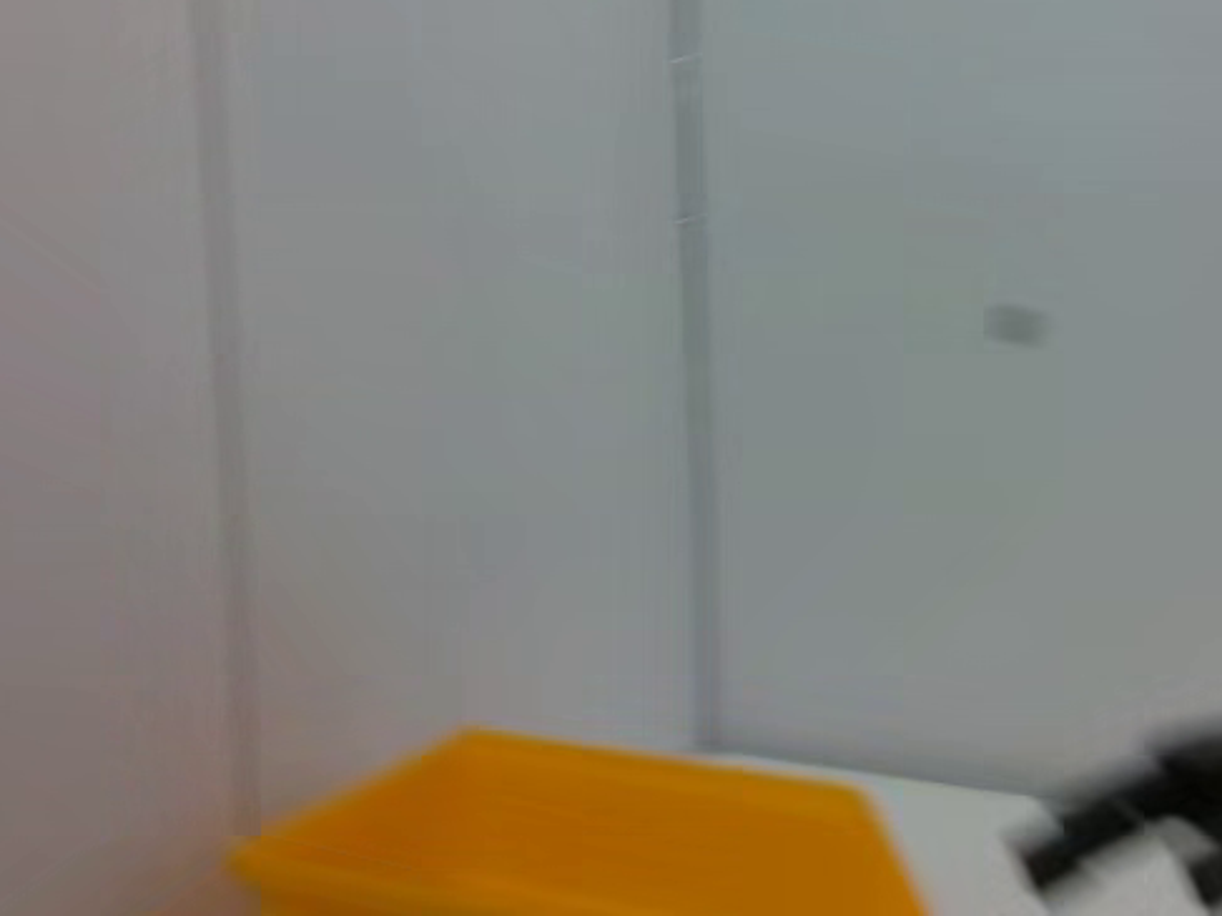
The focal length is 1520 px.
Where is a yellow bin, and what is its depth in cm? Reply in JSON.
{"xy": [495, 826], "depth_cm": 63.4}
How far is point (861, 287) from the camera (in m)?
0.908
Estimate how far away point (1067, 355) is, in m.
0.849
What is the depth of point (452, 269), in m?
0.733
